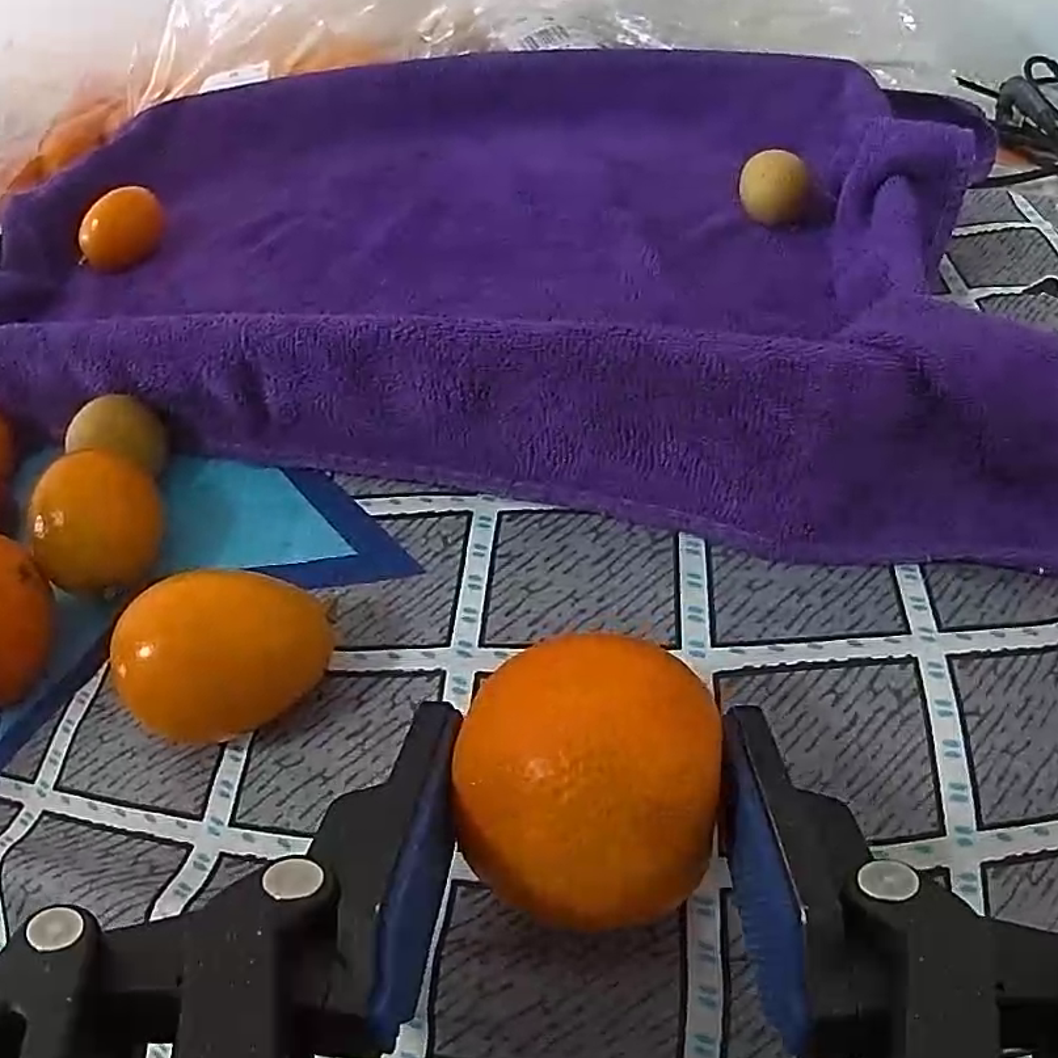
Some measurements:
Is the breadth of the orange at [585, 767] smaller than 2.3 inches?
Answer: yep
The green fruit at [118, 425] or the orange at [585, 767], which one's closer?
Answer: the orange
